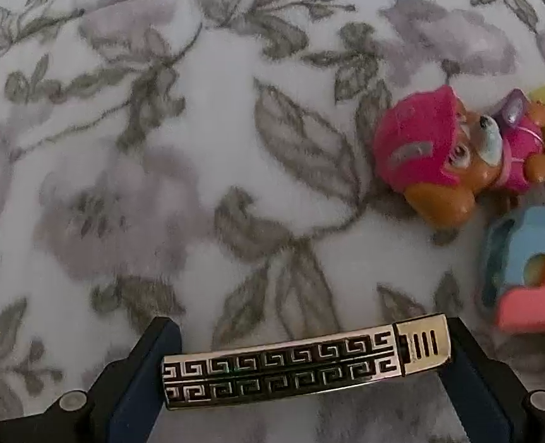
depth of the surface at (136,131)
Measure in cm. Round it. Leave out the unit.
15
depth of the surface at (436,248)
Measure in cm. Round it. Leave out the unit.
12
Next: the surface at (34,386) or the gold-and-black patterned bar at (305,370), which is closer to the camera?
gold-and-black patterned bar at (305,370)
